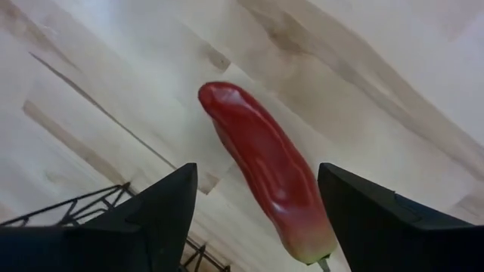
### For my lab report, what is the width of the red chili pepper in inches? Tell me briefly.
Around 1.4 inches, I'd say.

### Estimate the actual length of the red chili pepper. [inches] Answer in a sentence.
It's about 4.6 inches long.

